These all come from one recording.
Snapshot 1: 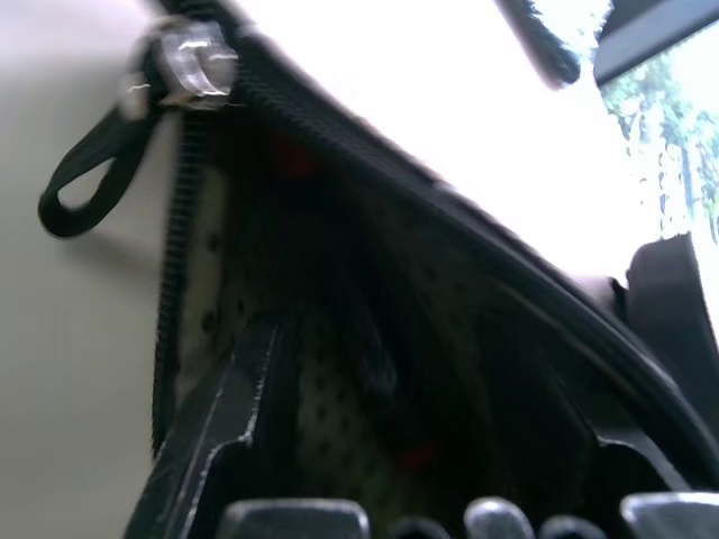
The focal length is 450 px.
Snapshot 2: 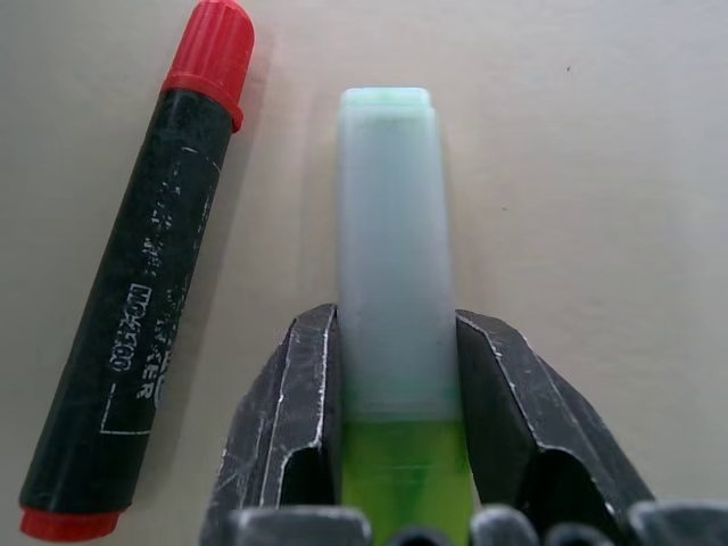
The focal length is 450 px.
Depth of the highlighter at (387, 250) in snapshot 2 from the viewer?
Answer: around 4 inches
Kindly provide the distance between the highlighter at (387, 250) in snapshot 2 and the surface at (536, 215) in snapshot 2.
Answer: around 2 inches
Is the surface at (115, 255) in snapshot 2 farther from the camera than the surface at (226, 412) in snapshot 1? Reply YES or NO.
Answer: YES
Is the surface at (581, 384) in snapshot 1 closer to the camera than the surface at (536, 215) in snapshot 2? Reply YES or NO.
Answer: YES
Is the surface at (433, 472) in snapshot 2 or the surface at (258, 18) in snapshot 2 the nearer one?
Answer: the surface at (433, 472) in snapshot 2
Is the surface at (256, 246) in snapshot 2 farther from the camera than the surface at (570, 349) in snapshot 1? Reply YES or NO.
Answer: YES
